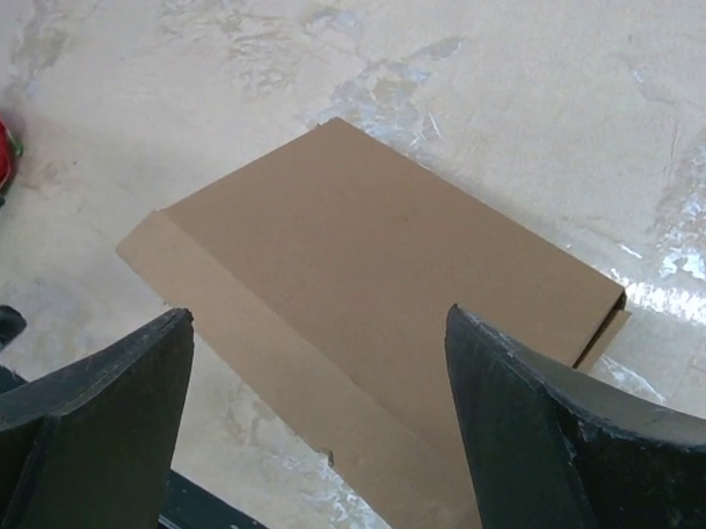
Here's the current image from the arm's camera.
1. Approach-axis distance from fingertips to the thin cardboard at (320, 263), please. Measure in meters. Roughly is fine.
0.08
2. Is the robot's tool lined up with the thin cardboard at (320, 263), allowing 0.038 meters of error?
No.
